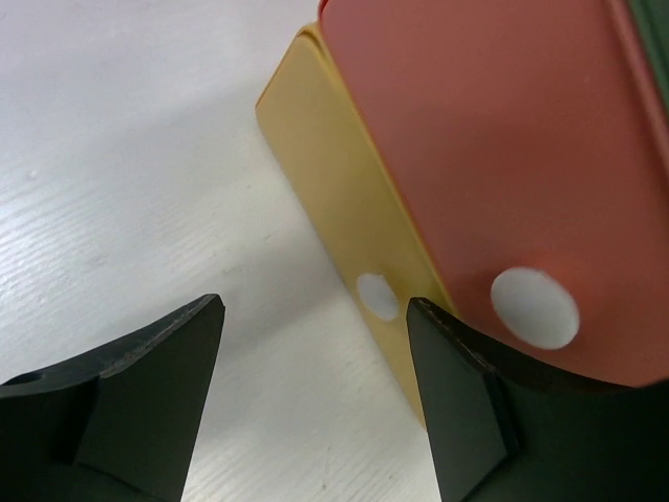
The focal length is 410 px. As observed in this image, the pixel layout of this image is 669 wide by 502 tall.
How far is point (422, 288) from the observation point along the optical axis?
140mm

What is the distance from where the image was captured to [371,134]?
0.400ft

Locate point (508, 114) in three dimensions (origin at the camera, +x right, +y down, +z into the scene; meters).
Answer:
(0.037, -0.029, 0.087)

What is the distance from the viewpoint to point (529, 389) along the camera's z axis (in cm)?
6.4

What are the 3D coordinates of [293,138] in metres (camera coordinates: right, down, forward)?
(-0.016, -0.043, 0.159)

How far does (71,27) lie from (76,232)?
0.08m

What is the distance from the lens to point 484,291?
116mm

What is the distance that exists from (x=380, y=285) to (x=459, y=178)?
0.07 metres

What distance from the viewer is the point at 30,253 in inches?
5.57

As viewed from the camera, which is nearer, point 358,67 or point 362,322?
point 358,67

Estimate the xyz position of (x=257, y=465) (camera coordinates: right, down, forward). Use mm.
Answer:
(-33, 92, 172)

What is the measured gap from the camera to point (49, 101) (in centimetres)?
14.6

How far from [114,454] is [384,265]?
4.07 inches

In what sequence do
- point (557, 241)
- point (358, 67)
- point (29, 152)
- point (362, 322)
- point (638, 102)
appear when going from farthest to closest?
point (362, 322) > point (29, 152) > point (358, 67) > point (557, 241) > point (638, 102)

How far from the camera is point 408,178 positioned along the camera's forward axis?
11.9 centimetres

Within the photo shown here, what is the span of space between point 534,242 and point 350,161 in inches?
2.49

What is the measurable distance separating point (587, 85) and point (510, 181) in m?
0.03

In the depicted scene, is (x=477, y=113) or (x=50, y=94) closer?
(x=477, y=113)

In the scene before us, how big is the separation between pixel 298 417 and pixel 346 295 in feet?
0.19

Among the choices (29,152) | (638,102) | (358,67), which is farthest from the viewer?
(29,152)

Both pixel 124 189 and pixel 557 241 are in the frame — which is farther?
pixel 124 189

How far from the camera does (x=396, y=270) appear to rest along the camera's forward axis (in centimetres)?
14.7

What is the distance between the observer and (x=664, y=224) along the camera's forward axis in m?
0.07
